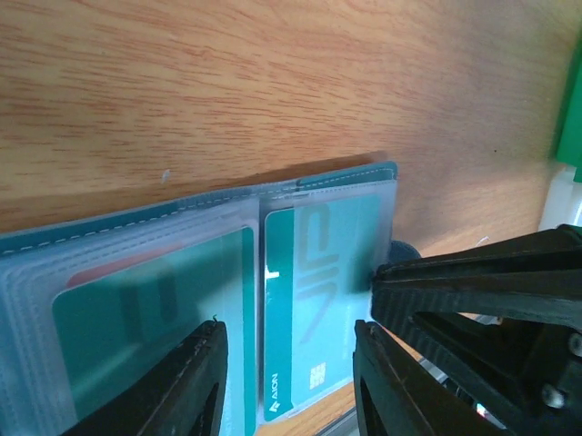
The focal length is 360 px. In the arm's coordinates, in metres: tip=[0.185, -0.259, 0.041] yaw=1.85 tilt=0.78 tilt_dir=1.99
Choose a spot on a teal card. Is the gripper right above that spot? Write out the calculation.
Teal card: pixel (120, 322)
Going straight down, the gripper lands at: (242, 306)
Offset right in the image ≈ -0.035 m
Offset up in the image ≈ 0.011 m, after correcting for the viewing angle (in raw pixels, the point is below the landing spot)
Image right, in the arm's axes = (cos(yaw), sin(yaw)) = (cos(1.85), sin(1.85)) = (-0.276, 0.961)
Image up, in the arm's axes = (-sin(yaw), cos(yaw)) = (-0.961, -0.276)
Move = offset right × image right + offset up × image up = -0.035 × (-0.276, 0.961) + 0.011 × (-0.961, -0.276) = (-0.001, -0.037) m
Target = tip + move = (0.185, -0.259) + (-0.001, -0.037) = (0.184, -0.296) m
Length of the move = √((-0.001)² + (-0.037)²) = 0.037 m
Lined up (within 0.02 m)? 0.037 ≥ 0.02, so no
